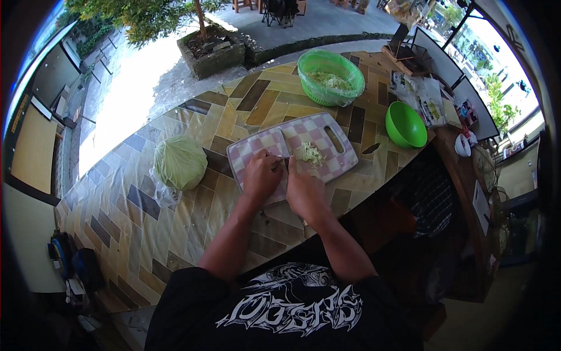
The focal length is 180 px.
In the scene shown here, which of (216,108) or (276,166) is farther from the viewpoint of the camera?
(216,108)

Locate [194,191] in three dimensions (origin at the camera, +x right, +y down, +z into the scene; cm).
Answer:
(-23.6, 5.8, 46.4)

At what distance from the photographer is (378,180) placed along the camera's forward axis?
51.4cm

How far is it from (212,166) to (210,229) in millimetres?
181

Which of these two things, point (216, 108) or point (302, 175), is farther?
point (216, 108)

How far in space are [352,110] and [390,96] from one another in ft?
0.878

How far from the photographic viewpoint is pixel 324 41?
2301mm

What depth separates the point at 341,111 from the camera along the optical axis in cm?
59.0

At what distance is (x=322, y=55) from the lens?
52.8 centimetres

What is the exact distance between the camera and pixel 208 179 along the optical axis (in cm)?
48.3

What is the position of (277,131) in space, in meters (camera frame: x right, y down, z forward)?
(-0.003, -0.118, 0.530)

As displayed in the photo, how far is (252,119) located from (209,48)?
1989 millimetres

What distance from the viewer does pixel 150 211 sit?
43.4 cm

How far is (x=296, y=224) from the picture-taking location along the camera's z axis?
455mm

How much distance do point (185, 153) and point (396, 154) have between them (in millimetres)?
679

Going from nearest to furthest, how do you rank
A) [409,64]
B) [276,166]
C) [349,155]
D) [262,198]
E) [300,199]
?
[300,199], [262,198], [276,166], [349,155], [409,64]

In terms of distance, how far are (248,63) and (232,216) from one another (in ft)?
7.991

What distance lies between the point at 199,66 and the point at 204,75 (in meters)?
0.168

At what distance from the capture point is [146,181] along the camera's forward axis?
464mm

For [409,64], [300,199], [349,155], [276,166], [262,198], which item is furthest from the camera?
[409,64]

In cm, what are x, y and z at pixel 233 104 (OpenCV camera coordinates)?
(-15.4, -22.6, 57.0)

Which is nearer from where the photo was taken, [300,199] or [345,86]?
[300,199]

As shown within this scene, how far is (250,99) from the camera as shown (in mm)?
581
